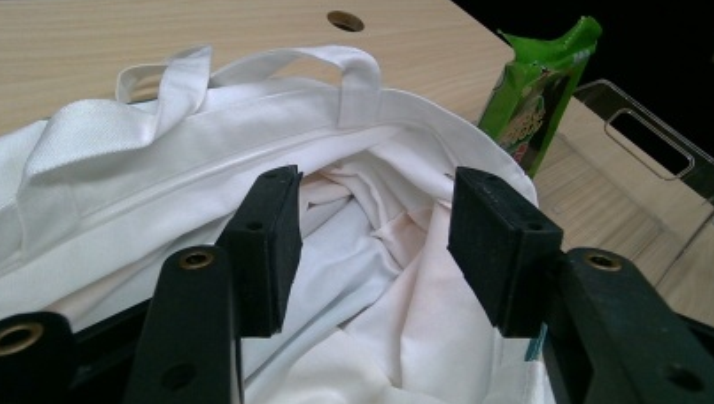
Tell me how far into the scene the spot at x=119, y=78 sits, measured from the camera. That's 27.9 cm.
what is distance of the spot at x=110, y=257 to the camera Roughly 17.2 cm.
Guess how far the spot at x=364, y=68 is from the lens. 21.8 cm.
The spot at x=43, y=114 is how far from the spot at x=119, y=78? That's roughly 5.8 cm.
